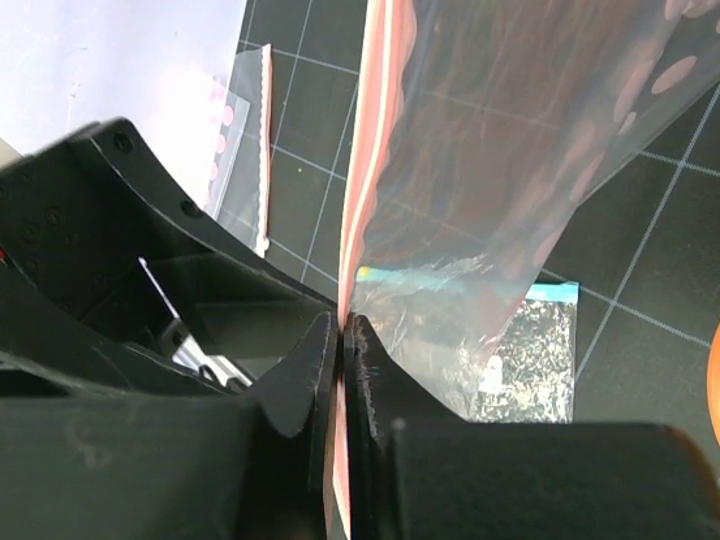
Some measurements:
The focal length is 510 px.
Input: Which is closer: point (221, 103), point (120, 268)?
Output: point (120, 268)
Input: Tell me which of point (272, 345) and point (555, 309) is more distant from the lens.
Output: point (555, 309)
Input: Work out how far point (201, 299) is from the camera's viewpoint. Answer in millimeters.
Output: 195
Input: how far away is point (555, 309) from point (201, 299)
Answer in millimeters.
Output: 308
Input: depth from camera for point (74, 168)
Answer in millimeters.
Output: 172
Input: Please compute the straight-line distance between point (272, 345) and point (74, 168). Answer in millimeters.
Output: 95
Input: i need the depth for point (60, 9)
Answer in millimeters.
Output: 550
